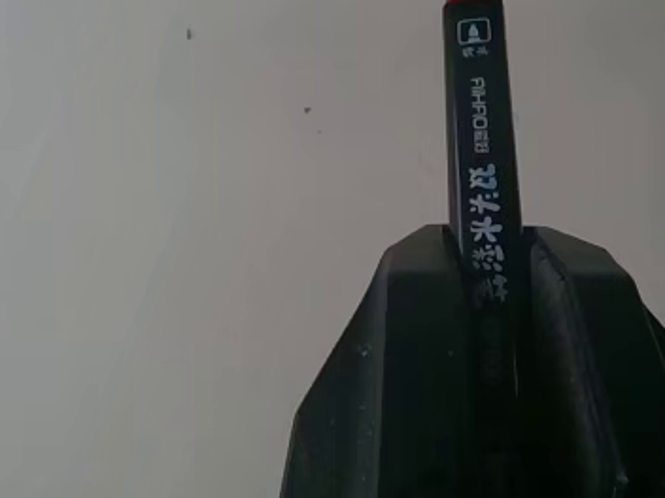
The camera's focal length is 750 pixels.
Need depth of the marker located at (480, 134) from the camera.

around 9.2 centimeters

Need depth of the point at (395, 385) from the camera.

around 6.4 centimeters

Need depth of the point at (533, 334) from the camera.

around 8.1 centimeters

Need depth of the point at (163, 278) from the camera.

around 15.6 centimeters

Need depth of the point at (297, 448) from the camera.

around 6.6 centimeters

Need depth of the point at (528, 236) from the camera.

around 8.6 centimeters

